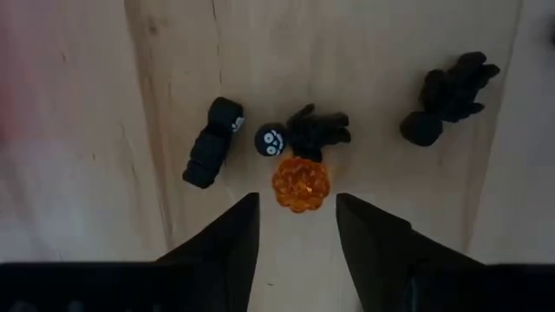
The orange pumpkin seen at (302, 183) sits 0.012 m from the gripper's fingertips.
